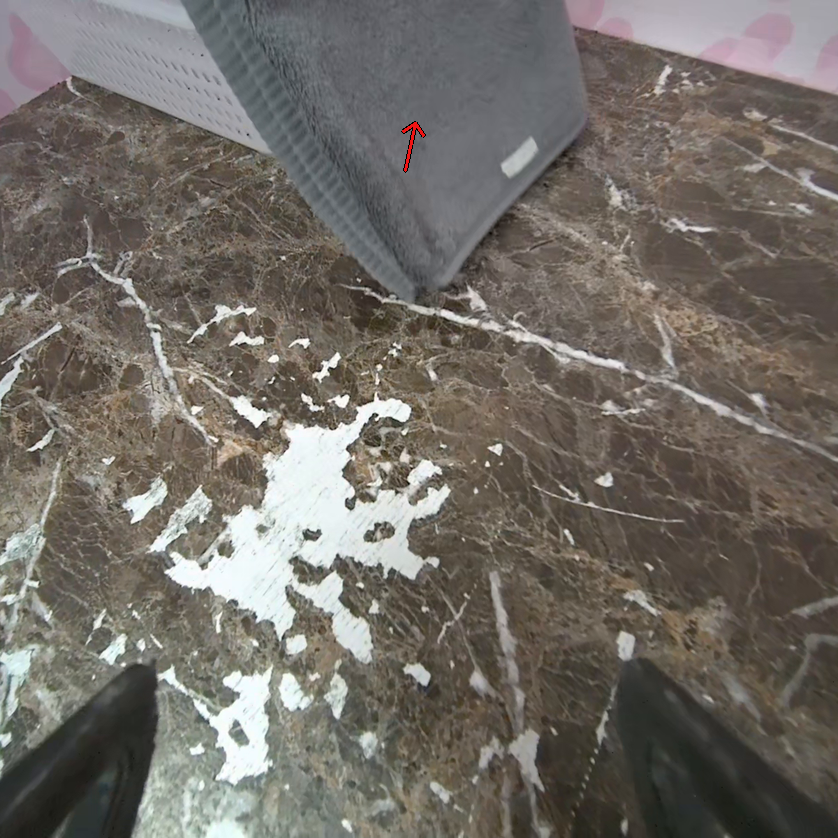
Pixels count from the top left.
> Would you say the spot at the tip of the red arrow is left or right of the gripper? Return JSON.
{"estimate": "right"}
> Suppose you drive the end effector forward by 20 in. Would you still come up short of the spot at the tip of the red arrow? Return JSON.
{"estimate": false}
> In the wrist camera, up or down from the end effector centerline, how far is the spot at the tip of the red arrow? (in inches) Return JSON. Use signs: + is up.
{"up_in": 4.2}
